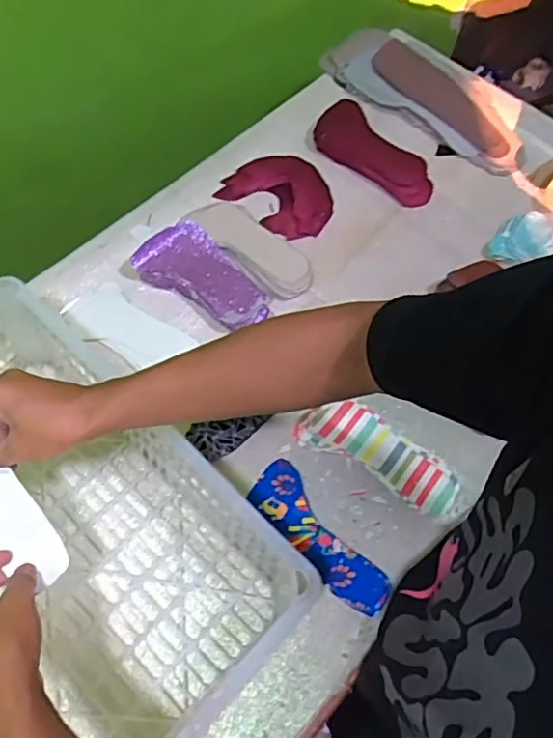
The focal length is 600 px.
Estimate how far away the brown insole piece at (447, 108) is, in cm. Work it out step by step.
Edges: (378, 50), (516, 150)
Physical span ~ 26.1 cm
Span in pixels = sqrt((516 - 378)**2 + (150 - 50)**2) = 170 px
Distance from the camera = focal length * physical span / span in pixels = 600 * 26.1 / 170 = 92.1 cm
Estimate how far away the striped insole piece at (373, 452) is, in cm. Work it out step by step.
Edges: (306, 412), (457, 497)
Physical span ~ 19.4 cm
Span in pixels = sqrt((457 - 306)**2 + (497 - 412)**2) = 173 px
Distance from the camera = focal length * physical span / span in pixels = 600 * 19.4 / 173 = 67.3 cm
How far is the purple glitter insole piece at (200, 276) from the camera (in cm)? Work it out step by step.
Edges: (153, 235), (244, 326)
Physical span ~ 16.6 cm
Span in pixels = sqrt((244 - 153)**2 + (326 - 235)**2) = 129 px
Distance from the camera = focal length * physical span / span in pixels = 600 * 16.6 / 129 = 77.2 cm
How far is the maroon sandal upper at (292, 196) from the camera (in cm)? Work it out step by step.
Edges: (237, 169), (327, 223)
Physical span ~ 15.0 cm
Span in pixels = sqrt((327 - 237)**2 + (223 - 169)**2) = 105 px
Distance from the camera = focal length * physical span / span in pixels = 600 * 15.0 / 105 = 85.7 cm
